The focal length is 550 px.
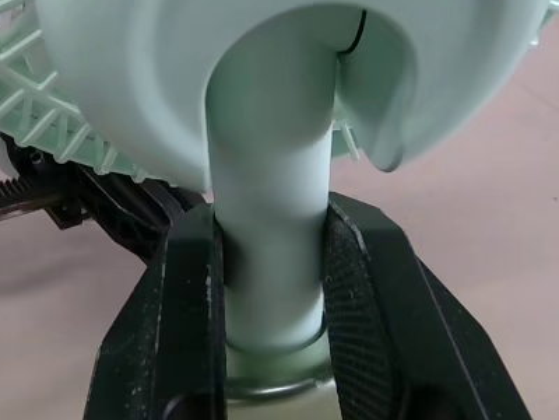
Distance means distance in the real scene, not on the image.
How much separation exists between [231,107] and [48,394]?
0.573 feet

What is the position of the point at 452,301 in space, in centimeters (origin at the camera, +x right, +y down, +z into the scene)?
(2.1, 1.1, 6.9)

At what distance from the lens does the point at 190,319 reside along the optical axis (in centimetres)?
6.5

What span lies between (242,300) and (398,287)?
3.2 cm

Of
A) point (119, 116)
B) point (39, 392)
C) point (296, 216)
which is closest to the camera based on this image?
point (119, 116)

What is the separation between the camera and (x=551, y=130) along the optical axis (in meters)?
0.340

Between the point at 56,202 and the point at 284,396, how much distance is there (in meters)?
0.145

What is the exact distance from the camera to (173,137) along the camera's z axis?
0.194 feet

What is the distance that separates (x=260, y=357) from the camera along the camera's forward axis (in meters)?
0.100

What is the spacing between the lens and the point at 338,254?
82mm

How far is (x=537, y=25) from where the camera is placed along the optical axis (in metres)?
0.058

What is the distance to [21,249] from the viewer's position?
258mm

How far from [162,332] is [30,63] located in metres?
0.050

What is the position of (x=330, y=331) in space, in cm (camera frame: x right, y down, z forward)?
(0.8, 1.9, 8.8)

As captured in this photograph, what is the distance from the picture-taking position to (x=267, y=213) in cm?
8.1

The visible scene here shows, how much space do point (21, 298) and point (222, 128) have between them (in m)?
0.203

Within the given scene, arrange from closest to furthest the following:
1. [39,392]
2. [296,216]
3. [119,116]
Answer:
[119,116] < [296,216] < [39,392]

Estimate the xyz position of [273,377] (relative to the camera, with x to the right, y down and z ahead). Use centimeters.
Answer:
(-0.1, 2.9, 10.0)

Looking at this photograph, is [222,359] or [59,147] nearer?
[222,359]

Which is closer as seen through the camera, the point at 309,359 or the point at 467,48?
the point at 467,48

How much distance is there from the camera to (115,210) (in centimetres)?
18.8

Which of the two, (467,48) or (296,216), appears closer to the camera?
(467,48)
